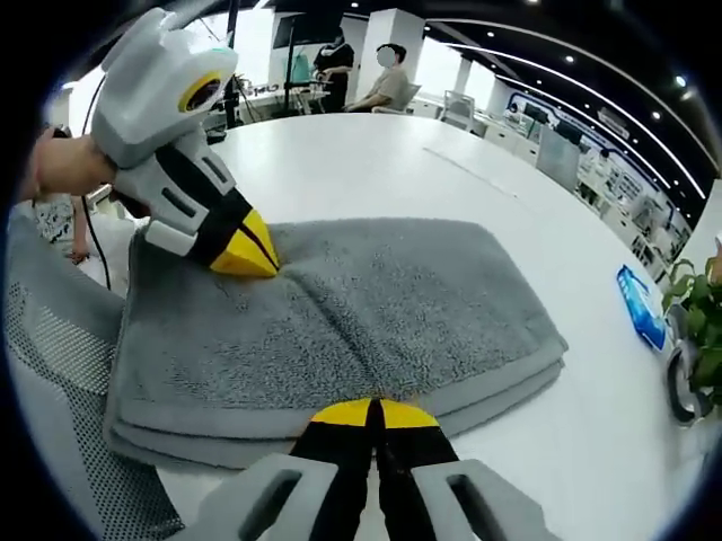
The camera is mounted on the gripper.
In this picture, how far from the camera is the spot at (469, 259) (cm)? 20.2 cm.
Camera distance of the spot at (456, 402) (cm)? 11.7 cm.
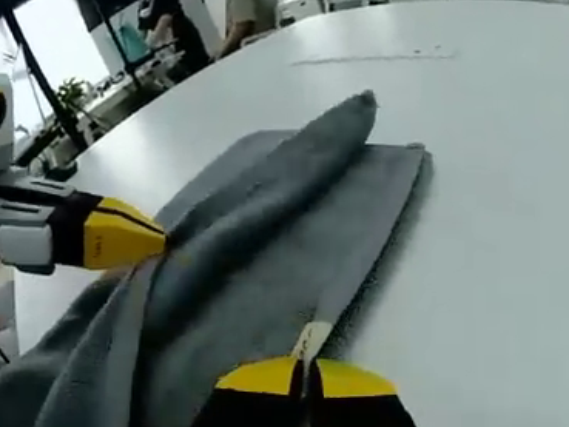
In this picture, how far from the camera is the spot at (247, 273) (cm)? 15.4 cm.
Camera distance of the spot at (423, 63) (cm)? 35.0 cm.
